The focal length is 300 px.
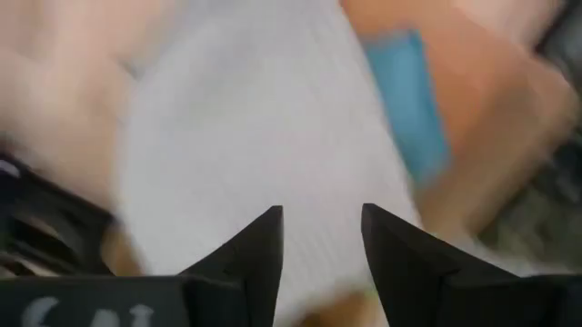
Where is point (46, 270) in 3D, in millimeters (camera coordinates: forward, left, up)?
(278, 235, -99)

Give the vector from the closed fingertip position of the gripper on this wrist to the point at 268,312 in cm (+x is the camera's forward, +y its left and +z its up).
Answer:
(-3.1, 1.7, -2.0)

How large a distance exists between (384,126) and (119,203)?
0.234 m

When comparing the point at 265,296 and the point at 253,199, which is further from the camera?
the point at 253,199

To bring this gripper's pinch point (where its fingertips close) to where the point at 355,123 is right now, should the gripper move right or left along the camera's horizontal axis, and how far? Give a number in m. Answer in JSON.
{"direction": "right", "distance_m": 0.035}

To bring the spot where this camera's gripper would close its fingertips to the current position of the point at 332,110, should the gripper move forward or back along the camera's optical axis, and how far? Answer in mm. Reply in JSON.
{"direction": "forward", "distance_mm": 107}

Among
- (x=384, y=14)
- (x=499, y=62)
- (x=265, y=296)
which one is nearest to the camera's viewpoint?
(x=265, y=296)

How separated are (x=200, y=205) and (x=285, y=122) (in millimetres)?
104

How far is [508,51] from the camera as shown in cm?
16.3

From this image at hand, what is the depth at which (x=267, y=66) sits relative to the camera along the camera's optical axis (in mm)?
216

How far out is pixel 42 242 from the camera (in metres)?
0.266

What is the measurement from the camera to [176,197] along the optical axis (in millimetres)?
254

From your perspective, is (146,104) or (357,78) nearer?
(357,78)

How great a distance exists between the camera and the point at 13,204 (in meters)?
0.255

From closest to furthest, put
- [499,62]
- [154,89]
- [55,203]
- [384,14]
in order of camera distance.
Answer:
[499,62] < [384,14] < [154,89] < [55,203]

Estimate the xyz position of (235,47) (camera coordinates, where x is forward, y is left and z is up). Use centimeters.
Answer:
(21.4, 4.2, 8.7)

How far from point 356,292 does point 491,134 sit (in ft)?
0.505

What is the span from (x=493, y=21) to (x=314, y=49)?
124 mm

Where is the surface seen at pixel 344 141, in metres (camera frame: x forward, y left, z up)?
(0.221, -0.038, 0.019)

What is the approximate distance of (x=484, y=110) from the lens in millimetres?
191

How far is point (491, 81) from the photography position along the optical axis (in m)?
0.194

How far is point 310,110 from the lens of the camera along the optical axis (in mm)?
220

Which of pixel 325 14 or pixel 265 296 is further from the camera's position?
pixel 325 14

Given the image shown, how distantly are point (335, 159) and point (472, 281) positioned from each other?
0.573ft

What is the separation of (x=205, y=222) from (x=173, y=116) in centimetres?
9.4

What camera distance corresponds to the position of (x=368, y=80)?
0.677 ft

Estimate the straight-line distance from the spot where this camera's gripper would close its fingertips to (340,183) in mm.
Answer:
123
